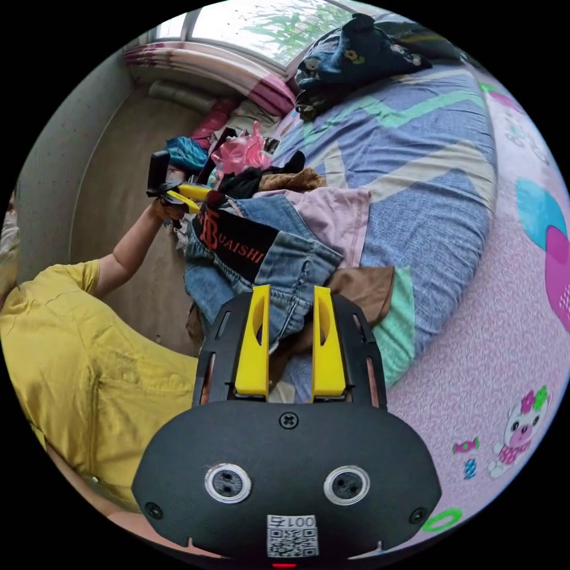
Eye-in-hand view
- If I'm looking through this camera, how far away is the spot at (349, 147)?
- 11.5 inches
- Which of the spot at (427, 304) and the spot at (348, 249) is at the greater distance from the camera?
- The spot at (348, 249)
- From the camera, how far is the spot at (278, 227)?
- 11.5 inches
- Camera distance of the spot at (357, 211)?
- 9.5 inches
- Camera distance of the spot at (296, 196)?
- 12.8 inches
